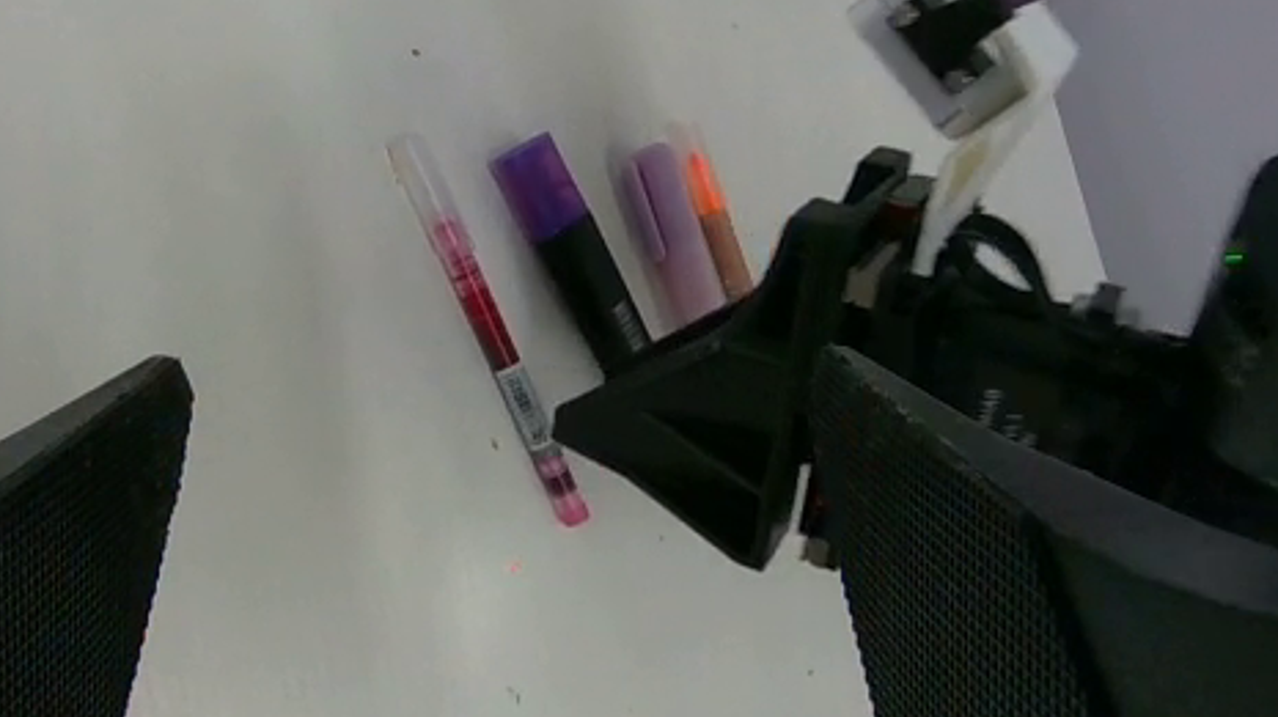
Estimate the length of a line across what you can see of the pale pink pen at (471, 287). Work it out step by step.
Physical size ~ 14.3 cm
Endpoints: (401, 139), (583, 521)
Size in the image = sqrt((583 - 401)**2 + (521 - 139)**2) = 423 px
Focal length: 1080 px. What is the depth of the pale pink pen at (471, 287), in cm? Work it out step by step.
Depth = focal length * physical size / size in the image = 1080 * 14.3 / 423 = 36.5 cm
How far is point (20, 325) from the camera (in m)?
0.269
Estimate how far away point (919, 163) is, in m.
0.594
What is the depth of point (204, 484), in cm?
28.9
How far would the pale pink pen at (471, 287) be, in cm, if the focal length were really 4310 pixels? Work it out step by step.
Depth = focal length * physical size / size in the image = 4310 * 14.3 / 423 = 145.7 cm
